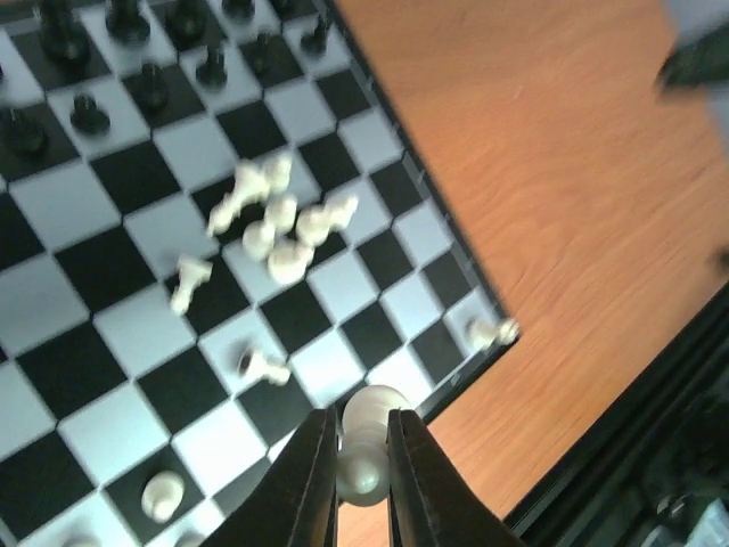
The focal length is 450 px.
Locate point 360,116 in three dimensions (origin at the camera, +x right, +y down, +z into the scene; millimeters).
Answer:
(0, -95, 266)

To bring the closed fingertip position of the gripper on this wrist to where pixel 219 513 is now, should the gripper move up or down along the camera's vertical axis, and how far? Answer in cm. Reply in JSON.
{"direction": "down", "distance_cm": 7.3}

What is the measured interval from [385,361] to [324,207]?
9.1 cm

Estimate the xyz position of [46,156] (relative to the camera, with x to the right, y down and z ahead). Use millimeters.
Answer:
(-137, -52, 192)

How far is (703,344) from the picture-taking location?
40.5cm

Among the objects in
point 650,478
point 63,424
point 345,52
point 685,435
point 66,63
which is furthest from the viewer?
point 685,435

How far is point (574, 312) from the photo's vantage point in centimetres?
34.3

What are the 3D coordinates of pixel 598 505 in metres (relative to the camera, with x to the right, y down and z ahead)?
(0.174, 0.168, 0.322)

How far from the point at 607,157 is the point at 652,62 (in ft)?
0.479

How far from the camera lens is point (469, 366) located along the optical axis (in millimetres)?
273

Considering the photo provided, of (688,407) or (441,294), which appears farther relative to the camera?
(688,407)

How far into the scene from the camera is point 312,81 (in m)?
0.256

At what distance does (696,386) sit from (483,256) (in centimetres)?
25.0

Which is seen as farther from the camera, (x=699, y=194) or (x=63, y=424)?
(x=699, y=194)

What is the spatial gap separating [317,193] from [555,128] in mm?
233

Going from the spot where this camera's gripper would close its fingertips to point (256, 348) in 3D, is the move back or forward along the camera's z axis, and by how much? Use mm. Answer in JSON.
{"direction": "forward", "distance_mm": 123}

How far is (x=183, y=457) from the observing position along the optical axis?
0.197 meters

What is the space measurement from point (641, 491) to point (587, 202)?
0.231 metres

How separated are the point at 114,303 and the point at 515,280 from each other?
0.833ft

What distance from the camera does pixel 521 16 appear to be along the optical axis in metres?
0.369

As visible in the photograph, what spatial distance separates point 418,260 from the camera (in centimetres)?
26.8

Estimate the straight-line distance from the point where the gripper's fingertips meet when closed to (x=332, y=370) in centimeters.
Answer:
14.0

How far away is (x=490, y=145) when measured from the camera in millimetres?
330

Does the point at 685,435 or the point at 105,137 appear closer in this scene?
the point at 105,137

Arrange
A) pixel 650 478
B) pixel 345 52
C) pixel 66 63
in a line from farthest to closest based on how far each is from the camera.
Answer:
pixel 650 478 → pixel 345 52 → pixel 66 63

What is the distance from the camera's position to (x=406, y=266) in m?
0.264

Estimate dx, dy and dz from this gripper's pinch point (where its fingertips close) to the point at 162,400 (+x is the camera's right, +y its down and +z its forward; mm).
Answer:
(-89, 21, 102)
